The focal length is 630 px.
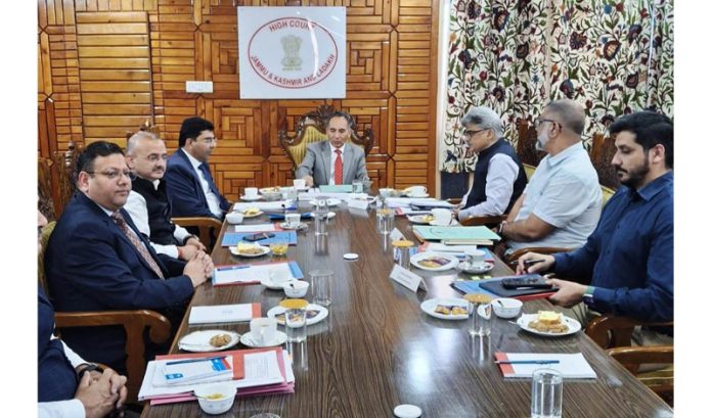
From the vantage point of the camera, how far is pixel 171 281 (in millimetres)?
2152

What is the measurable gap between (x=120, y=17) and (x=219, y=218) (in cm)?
246

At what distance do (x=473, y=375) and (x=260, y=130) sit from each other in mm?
4420

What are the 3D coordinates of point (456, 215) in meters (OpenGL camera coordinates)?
(0.60, -0.04, -3.71)

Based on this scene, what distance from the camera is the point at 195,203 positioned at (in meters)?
3.63

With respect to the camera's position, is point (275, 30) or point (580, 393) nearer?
point (580, 393)

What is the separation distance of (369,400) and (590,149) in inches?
124

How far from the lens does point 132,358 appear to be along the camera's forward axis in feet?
6.63

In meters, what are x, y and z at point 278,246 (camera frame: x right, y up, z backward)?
(-0.30, -0.15, -2.42)

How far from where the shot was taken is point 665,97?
3.38m

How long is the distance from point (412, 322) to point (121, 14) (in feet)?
15.2

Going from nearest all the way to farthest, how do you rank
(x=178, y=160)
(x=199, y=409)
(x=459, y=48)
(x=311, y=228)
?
(x=199, y=409)
(x=311, y=228)
(x=178, y=160)
(x=459, y=48)

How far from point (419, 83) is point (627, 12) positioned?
2206mm

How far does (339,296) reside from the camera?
1.92m

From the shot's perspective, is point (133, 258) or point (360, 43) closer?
point (133, 258)

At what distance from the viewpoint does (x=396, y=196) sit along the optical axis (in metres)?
3.89

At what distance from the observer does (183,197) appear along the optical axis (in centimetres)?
361

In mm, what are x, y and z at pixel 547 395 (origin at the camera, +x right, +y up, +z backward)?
(360, -349, -1176)

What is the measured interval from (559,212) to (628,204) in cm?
67

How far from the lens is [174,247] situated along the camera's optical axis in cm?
292

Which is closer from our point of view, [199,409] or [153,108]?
[199,409]

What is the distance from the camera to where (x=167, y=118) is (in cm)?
548

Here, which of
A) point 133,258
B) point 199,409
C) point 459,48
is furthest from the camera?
point 459,48
